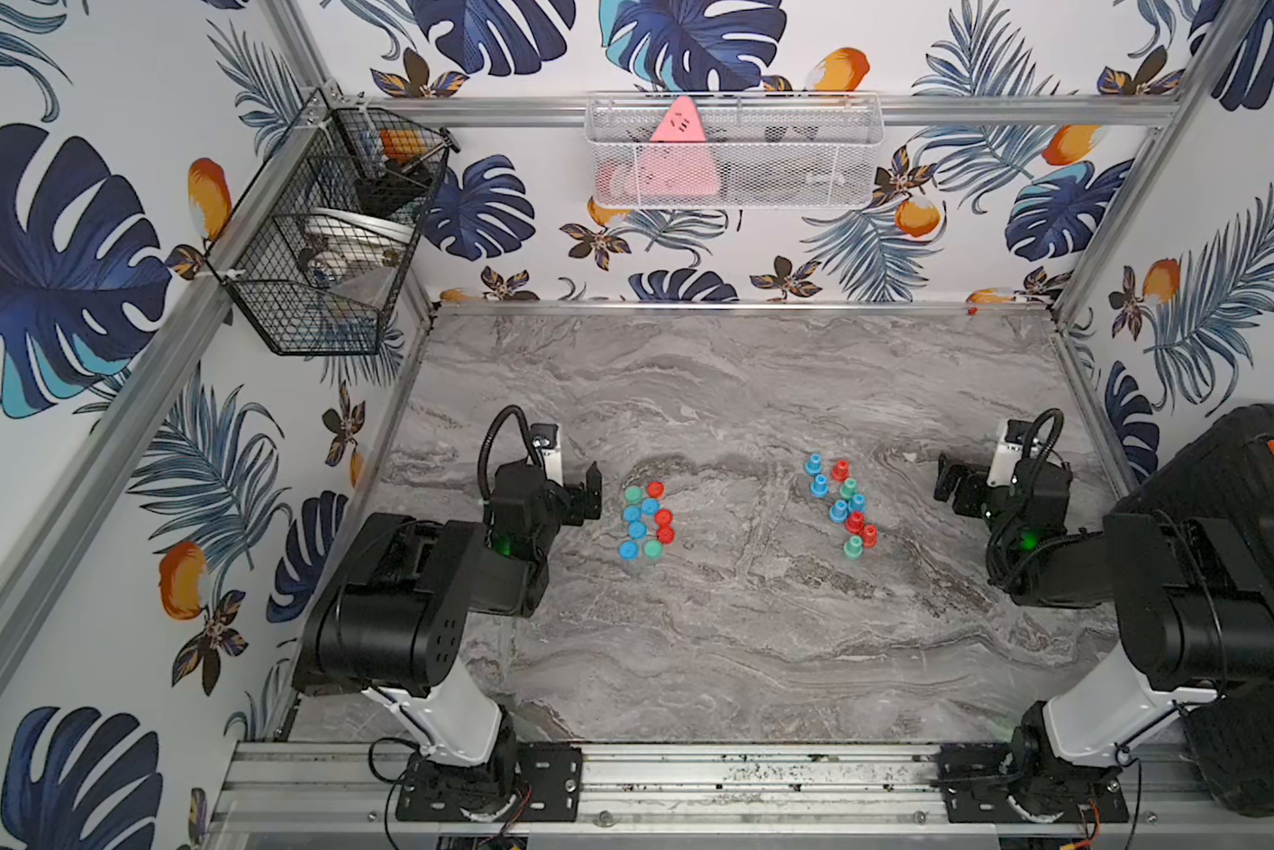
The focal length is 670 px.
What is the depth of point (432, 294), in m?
1.27
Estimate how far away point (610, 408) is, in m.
1.10
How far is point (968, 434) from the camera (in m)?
1.07
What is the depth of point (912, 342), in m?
1.20
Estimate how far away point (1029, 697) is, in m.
0.82
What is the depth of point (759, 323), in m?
1.23
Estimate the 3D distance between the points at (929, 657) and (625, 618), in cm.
39.3
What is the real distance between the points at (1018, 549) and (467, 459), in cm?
78.9
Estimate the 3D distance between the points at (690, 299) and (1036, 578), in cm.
77.9
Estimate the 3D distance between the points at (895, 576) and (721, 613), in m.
0.24
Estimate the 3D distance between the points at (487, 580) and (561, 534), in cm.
33.7
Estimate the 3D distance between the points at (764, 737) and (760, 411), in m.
0.48
